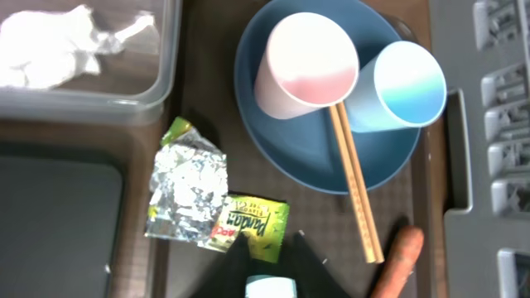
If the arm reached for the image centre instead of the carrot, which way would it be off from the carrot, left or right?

Left.

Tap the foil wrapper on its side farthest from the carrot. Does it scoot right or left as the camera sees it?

Right.

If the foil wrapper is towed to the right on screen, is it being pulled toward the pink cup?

Yes.

